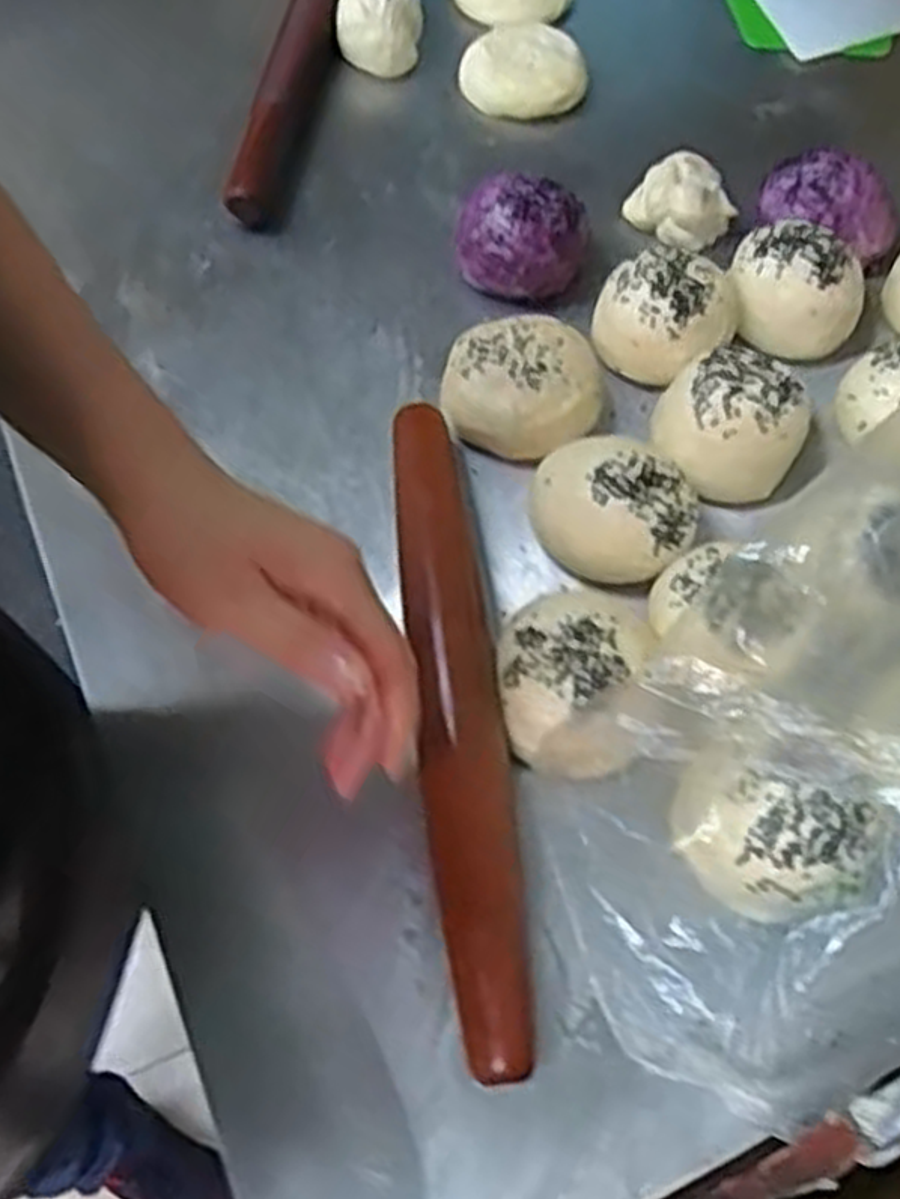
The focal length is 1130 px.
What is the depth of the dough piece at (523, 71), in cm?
83.2
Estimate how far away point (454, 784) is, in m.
0.537
